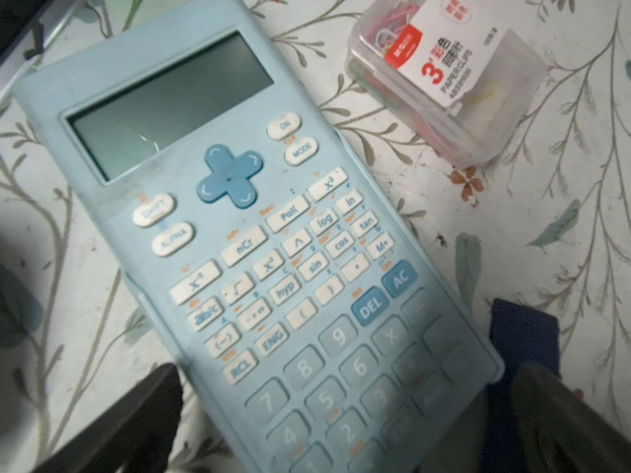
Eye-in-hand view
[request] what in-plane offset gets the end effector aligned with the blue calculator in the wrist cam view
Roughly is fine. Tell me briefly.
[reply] Translate 29 mm left and 28 mm up.
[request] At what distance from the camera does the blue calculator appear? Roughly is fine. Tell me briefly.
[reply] 105 mm or so.
